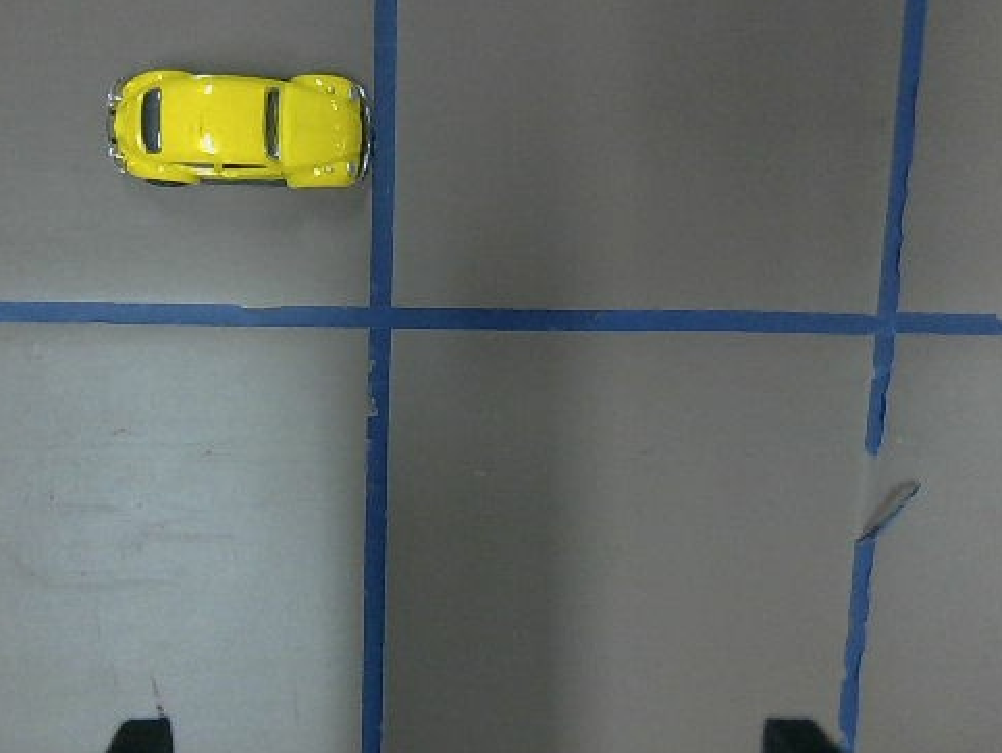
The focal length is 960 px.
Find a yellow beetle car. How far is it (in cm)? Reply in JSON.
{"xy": [183, 127], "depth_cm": 40.5}
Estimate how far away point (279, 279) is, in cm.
44.3
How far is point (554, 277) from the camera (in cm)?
44.8
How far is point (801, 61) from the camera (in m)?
0.439
